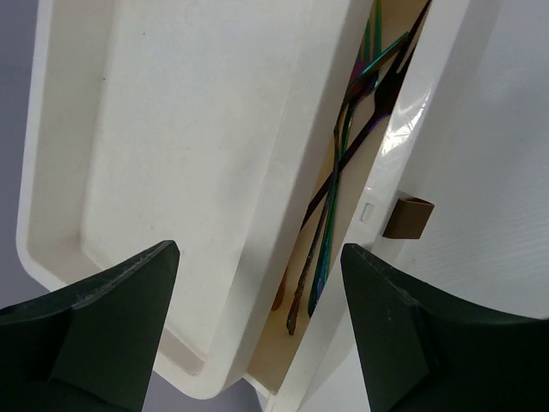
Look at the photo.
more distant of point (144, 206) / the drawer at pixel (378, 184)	point (144, 206)
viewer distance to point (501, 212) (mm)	309
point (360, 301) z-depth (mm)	120
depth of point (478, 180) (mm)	319
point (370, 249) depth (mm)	140
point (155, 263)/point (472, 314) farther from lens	point (155, 263)
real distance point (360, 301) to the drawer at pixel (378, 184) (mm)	48
